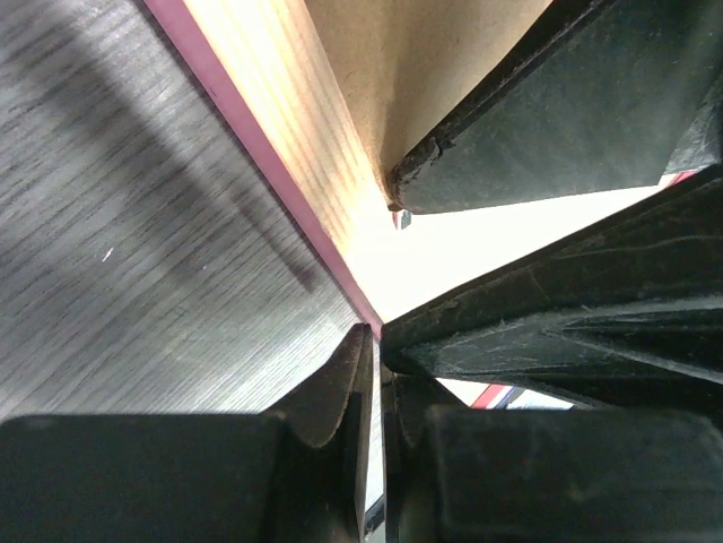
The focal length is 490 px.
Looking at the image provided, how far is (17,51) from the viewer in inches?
2.66

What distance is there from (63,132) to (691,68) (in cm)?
10.6

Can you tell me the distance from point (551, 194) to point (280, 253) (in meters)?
0.069

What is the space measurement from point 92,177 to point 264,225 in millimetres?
40

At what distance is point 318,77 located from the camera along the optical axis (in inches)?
3.66

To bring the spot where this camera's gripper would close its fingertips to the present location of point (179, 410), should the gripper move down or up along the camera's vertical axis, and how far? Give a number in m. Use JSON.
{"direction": "down", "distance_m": 0.020}

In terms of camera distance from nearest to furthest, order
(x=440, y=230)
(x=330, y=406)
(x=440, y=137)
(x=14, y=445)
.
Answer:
(x=14, y=445) < (x=330, y=406) < (x=440, y=137) < (x=440, y=230)

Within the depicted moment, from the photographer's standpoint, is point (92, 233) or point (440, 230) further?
point (440, 230)

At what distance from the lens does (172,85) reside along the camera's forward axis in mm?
84

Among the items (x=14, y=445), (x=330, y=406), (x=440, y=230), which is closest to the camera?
(x=14, y=445)

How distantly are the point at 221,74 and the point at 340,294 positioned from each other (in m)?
0.085

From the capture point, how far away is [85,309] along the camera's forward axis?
0.320 feet

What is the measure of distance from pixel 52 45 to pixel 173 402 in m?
0.090

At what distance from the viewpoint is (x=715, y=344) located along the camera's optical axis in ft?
0.229

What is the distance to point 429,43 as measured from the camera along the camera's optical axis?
0.108 metres

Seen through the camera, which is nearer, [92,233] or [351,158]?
[92,233]

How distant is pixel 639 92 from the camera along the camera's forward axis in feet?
0.293

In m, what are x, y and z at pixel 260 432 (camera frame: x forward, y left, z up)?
(0.034, 0.007, -0.011)

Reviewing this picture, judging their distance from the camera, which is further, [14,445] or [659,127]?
[659,127]

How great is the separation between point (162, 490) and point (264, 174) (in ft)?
0.276

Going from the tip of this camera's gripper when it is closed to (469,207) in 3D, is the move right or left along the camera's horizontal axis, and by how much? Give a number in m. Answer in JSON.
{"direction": "right", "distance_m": 0.024}

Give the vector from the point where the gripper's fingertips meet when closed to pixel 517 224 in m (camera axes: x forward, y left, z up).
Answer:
(0.043, -0.059, 0.038)

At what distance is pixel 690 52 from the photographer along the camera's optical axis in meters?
0.081

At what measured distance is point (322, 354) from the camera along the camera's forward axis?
0.555 ft

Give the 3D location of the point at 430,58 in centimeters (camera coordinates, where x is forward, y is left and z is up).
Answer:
(11.0, -1.6, 4.8)

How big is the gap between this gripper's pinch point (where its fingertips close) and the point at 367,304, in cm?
1.4

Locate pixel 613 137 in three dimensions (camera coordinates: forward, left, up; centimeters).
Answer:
(10.0, -5.3, 2.8)
